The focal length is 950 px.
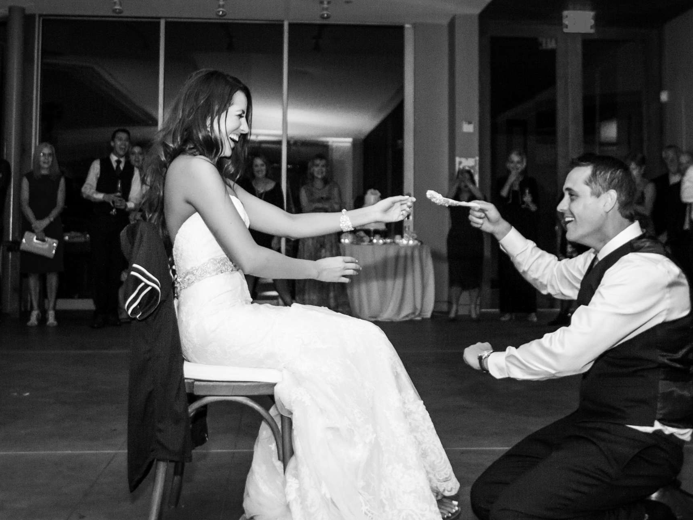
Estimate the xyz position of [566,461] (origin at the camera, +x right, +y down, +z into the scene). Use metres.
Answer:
(0.58, 0.53, 2.47)

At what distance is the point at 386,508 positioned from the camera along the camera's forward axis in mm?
2338

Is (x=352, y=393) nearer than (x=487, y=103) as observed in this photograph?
Yes

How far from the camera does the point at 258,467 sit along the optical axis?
2595mm

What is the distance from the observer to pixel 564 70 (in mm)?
10343

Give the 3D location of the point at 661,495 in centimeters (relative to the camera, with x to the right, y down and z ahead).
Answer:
(85, 64, 254)

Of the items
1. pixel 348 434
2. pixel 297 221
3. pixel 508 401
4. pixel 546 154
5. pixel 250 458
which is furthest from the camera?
pixel 546 154

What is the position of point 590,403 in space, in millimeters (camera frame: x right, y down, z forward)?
(679, 399, 2618)

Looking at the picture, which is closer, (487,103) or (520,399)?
(520,399)

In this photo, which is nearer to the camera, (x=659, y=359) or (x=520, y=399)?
(x=659, y=359)

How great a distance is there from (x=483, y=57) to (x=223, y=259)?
8.31 m

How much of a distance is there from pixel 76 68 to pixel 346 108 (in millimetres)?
2909

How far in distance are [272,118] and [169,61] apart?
1248 millimetres

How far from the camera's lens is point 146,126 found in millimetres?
10226

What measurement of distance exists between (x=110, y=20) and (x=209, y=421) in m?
7.12

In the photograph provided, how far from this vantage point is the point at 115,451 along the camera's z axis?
3630 mm

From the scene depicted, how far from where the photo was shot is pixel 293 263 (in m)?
2.52

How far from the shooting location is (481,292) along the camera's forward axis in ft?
33.0

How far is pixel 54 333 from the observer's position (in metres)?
7.67

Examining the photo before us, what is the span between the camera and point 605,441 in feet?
8.17

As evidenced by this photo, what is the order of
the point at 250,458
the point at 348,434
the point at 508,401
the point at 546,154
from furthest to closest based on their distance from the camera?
the point at 546,154 → the point at 508,401 → the point at 250,458 → the point at 348,434

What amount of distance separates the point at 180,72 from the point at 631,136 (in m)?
5.01

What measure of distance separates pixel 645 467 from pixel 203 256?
1.31m
